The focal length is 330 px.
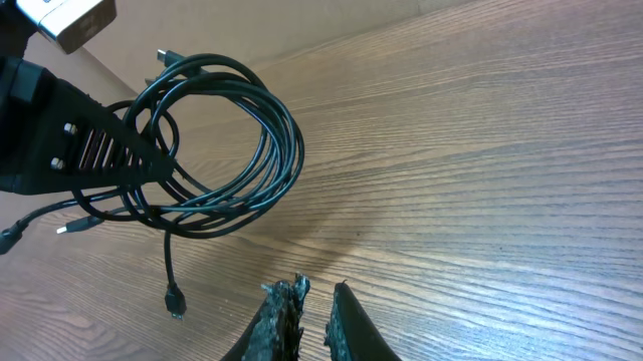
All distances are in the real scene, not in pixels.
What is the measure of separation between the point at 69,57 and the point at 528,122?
1.043 m

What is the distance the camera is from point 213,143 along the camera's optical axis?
0.586m

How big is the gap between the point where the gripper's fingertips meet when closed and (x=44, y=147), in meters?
0.177

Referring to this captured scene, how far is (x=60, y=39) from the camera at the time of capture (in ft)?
0.596

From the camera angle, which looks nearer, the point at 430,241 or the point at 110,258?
the point at 430,241

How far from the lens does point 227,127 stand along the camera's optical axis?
1.937 ft

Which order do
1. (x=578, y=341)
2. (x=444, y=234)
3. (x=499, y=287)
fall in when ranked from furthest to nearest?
(x=444, y=234) > (x=499, y=287) > (x=578, y=341)

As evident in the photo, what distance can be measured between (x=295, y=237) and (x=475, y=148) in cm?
21.7

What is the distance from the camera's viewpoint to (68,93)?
0.587ft

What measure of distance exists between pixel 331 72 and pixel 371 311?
374 millimetres

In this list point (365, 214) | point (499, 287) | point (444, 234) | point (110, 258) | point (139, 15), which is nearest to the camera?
point (499, 287)

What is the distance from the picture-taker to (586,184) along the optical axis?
265 mm

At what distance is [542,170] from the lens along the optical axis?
11.32 inches

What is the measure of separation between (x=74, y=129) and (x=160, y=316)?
12.63 inches

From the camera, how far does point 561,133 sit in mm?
297

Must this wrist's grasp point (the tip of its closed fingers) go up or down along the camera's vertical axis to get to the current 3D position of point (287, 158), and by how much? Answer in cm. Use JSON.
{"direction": "up", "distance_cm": 5.0}

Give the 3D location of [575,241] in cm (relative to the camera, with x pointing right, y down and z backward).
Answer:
(19.7, 4.8, -24.9)

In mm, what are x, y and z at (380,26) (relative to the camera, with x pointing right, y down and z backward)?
(100, -249, -529)

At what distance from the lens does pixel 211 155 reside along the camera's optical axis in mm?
566

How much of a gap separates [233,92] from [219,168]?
1.051 feet

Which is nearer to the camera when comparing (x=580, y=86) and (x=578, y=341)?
(x=578, y=341)

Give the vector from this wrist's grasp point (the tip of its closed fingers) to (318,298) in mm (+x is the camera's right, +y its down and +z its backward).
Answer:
(0, 85, -231)

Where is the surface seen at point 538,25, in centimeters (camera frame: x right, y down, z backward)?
(25.6, -18.0, -37.7)

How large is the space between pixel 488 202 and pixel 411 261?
0.291 ft

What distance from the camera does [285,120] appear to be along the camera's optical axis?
24.2cm

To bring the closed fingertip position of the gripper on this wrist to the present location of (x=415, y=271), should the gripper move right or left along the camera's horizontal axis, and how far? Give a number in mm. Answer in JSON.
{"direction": "right", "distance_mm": 88}

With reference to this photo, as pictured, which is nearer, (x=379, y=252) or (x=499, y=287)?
(x=499, y=287)
